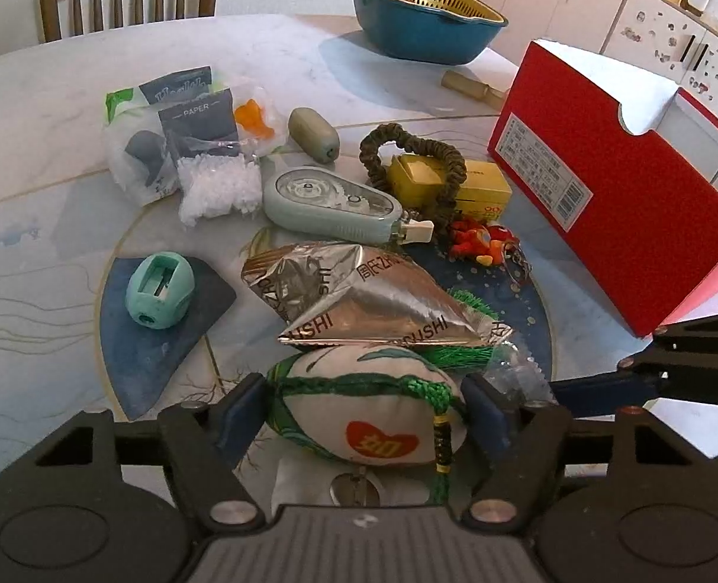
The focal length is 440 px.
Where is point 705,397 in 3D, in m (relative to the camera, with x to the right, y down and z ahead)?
(0.136, 0.043, 0.131)

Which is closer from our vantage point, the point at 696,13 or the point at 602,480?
the point at 602,480

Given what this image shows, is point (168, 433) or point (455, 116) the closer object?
point (168, 433)

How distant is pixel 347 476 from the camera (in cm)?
14.5

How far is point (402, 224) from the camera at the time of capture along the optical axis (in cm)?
22.8

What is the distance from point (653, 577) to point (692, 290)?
230 mm

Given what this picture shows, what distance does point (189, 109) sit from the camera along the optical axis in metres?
0.202

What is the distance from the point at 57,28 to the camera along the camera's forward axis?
0.671 m

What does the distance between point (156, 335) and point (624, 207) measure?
0.277 m

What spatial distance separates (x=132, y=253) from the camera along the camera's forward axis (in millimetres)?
202

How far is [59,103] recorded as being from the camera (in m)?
0.272

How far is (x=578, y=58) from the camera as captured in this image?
0.943 ft

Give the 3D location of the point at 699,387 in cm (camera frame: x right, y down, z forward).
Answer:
(13.4, 4.0, 13.3)

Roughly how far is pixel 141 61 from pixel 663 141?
0.418 metres

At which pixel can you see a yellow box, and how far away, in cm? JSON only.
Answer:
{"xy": [479, 186], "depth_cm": 24.5}

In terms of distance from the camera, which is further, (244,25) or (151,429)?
(244,25)

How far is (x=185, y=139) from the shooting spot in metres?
0.208

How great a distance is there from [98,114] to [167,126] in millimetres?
130
